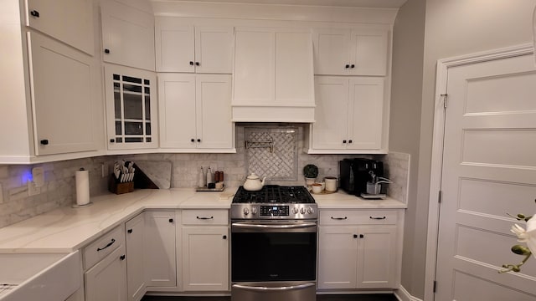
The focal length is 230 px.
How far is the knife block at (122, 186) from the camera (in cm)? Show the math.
Opposite edges: (107, 181), (133, 190)
True span ≈ 28.5 cm
Apparent span = √((133 − 107)² + (190 − 181)²) = 28 px
Depth = focal length × true span / apparent span = 230 × 28.5 / 28 = 234.1 cm
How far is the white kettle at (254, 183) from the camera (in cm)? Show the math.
Opposite edges: (243, 182), (264, 182)
True span ≈ 22.2 cm
Apparent span = 264 − 243 = 21 px
Depth = focal length × true span / apparent span = 230 × 22.2 / 21 = 243.1 cm
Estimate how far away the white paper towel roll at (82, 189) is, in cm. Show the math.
Opposite edges: (81, 168), (83, 205)
True span ≈ 31.5 cm
Apparent span = √((83 − 81)² + (205 − 168)²) = 37 px
Depth = focal length × true span / apparent span = 230 × 31.5 / 37 = 195.8 cm
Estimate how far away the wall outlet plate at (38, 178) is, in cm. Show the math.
Opposite edges: (37, 167), (38, 187)
True span ≈ 14.9 cm
Apparent span = √((38 − 37)² + (187 − 167)²) = 20 px
Depth = focal length × true span / apparent span = 230 × 14.9 / 20 = 171.3 cm
